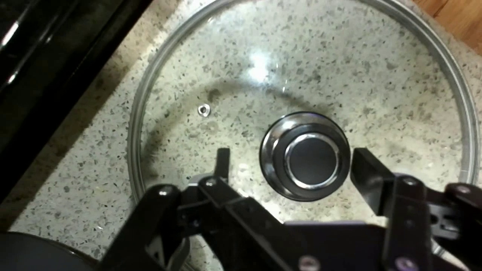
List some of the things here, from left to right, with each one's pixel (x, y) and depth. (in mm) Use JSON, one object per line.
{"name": "black stove", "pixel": [51, 51], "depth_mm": 179}
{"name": "glass pot lid", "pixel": [386, 84], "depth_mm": 217}

